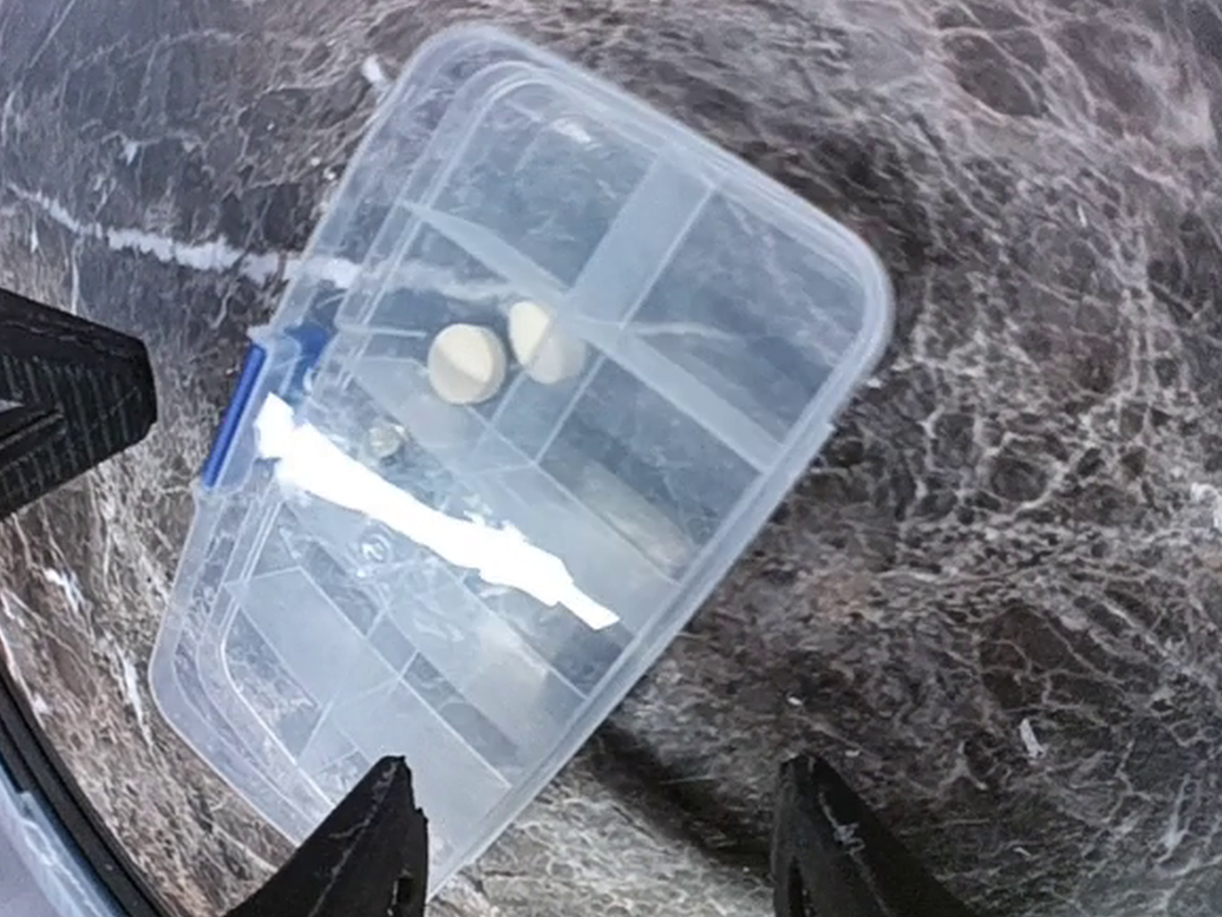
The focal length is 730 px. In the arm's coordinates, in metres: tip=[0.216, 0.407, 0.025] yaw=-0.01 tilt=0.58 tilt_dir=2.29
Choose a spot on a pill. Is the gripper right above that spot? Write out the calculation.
Pill: pixel (469, 358)
Going straight down, the gripper lands at: (635, 752)
Error right in the picture ≈ -0.029 m
Error up in the picture ≈ 0.063 m
Picture right, in the arm's axes = (cos(yaw), sin(yaw)) = (cos(-0.01), sin(-0.01)) = (1.000, -0.010)
Picture up, in the arm's axes = (-sin(yaw), cos(yaw)) = (0.010, 1.000)
Move = error right * picture right + error up * picture up = -0.029 * (1.000, -0.010) + 0.063 * (0.010, 1.000) = (-0.028, 0.063) m
Target = tip + move = (0.216, 0.407) + (-0.028, 0.063) = (0.188, 0.470) m
Distance to move = sqrt((-0.028)^2 + 0.063^2) = 0.069 m
Lined up (within 0.02 m)? 0.069 >= 0.02, so no
